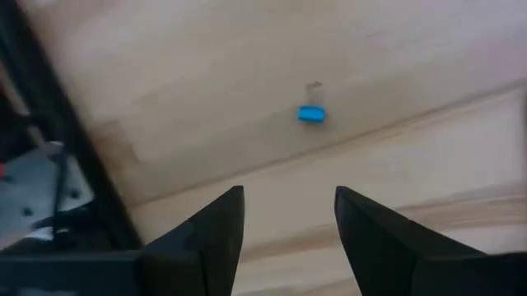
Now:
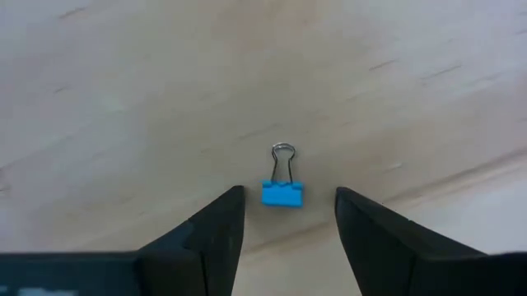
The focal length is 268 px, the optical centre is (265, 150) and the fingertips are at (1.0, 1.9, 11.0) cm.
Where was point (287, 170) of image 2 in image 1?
[319, 98]
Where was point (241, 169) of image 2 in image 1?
[285, 97]
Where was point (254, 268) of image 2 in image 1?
[288, 174]
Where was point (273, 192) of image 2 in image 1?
[306, 112]
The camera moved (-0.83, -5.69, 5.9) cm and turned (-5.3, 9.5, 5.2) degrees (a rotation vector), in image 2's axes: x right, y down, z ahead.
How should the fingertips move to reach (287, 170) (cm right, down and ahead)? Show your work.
Match in image 1: (319, 98)
Lens distortion: small
Without the rotation = (319, 98) rotated by (5.3, -9.5, -5.2) degrees = (269, 70)
Shift in y = 70 - 170 = -100 px
Pixels from centre = 70 - 150 = -80 px
Depth = (focal length * move down - pixels from centre * move ahead) / shift = (268 * (-5.69) - (-80) * 5.9) / (-100) = (-1524.92 - (-472)) / (-100) = -1052.92 / (-100) = 10.5 cm
Right of the camera = (x - centre x) * depth / focal length = (287 - 265) * 10.5 / 268 = 0.9 cm
Down from the camera = (y - centre y) * depth / focal length = (170 - 150) * 10.5 / 268 = 0.8 cm
From the fingertips = (right, down, depth) - fingertips = (0.9, 0.8, 10.5) - (1.0, 1.9, 11.0) = (-0.1, -1.1, -0.5) cm
If I closed now, would that point be between the fingertips? maybe
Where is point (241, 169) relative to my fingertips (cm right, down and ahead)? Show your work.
Match in image 1: (285, 97)
Lens distortion: small
Without the rotation = (285, 97) rotated by (5.3, -9.5, -5.2) degrees = (234, 71)
Shift in y = 71 - 169 = -98 px
Pixels from centre = 71 - 150 = -79 px
Depth = (focal length * move down - pixels from centre * move ahead) / shift = (268 * (-5.69) - (-79) * 5.9) / (-98) = (-1524.92 - (-466.1)) / (-98) = -1058.82 / (-98) = 10.8 cm
Right of the camera = (x - centre x) * depth / focal length = (241 - 265) * 10.8 / 268 = -1.0 cm
Down from the camera = (y - centre y) * depth / focal length = (169 - 150) * 10.8 / 268 = 0.8 cm
From the fingertips = (right, down, depth) - fingertips = (-1.0, 0.8, 10.8) - (1.0, 1.9, 11.0) = (-2.0, -1.1, -0.2) cm
If I closed now, would that point be between the fingertips? maybe
